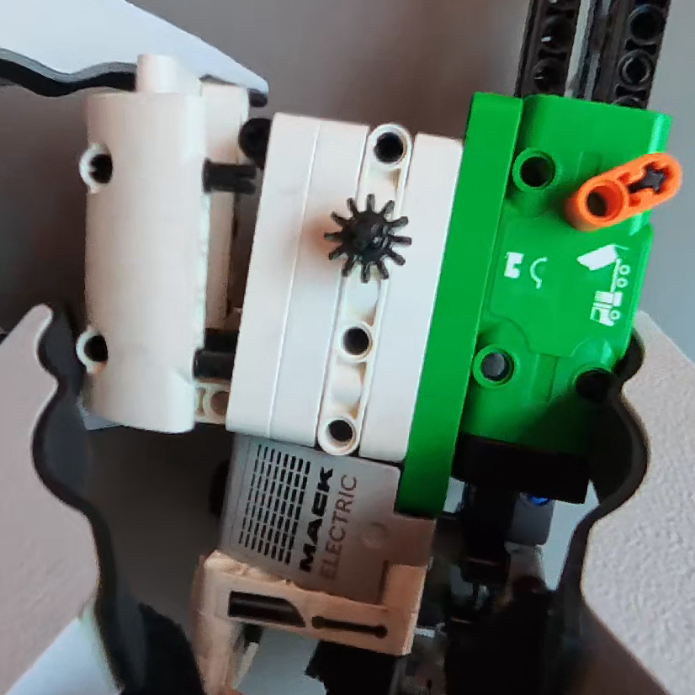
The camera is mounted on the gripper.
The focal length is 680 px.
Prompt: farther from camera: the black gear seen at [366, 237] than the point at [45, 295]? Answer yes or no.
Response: no

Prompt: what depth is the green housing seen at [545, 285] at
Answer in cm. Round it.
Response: around 11 cm

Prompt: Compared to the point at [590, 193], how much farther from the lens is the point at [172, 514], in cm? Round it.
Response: around 10 cm

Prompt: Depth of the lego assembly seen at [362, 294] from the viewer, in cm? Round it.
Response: around 11 cm

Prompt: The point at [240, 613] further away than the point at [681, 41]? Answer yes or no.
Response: no

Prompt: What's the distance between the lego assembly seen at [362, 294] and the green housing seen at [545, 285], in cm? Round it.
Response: around 3 cm

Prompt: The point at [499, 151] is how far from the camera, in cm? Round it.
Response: around 11 cm

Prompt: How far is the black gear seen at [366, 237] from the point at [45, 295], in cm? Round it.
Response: around 14 cm

